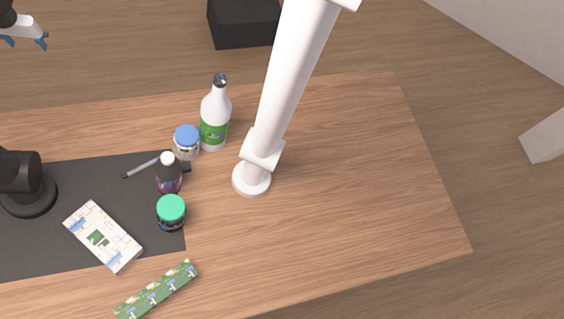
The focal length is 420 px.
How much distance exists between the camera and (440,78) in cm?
271.2

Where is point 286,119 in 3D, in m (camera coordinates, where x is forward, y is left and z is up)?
(0.756, -0.009, 0.070)

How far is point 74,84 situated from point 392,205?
5.682 feet

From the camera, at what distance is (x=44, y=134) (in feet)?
3.682

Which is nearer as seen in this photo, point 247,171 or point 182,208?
point 182,208

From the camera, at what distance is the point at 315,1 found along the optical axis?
16.78 inches

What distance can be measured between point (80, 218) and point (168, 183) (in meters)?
0.222

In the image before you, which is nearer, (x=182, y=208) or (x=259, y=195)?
(x=182, y=208)

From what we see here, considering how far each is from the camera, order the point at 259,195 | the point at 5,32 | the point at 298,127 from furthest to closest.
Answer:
1. the point at 298,127
2. the point at 259,195
3. the point at 5,32

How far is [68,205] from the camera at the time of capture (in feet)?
3.477

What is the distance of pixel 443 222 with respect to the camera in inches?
49.74

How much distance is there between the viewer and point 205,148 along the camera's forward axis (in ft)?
3.912

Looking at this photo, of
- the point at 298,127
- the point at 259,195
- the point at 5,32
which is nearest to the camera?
the point at 5,32

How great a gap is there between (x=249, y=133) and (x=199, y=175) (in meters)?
0.261

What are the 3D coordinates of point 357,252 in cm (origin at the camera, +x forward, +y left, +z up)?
(116.8, -20.8, -25.5)

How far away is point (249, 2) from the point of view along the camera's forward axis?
234.5 cm

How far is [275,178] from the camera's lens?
1.209 m

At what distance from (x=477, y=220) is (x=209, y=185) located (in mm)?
1743

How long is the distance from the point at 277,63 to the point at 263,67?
75.95 inches

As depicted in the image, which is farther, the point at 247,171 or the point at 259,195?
the point at 259,195

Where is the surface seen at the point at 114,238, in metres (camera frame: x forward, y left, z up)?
(1.010, 0.398, -0.189)

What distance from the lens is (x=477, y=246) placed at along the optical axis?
2.256 m

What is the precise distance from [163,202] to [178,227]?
90 millimetres
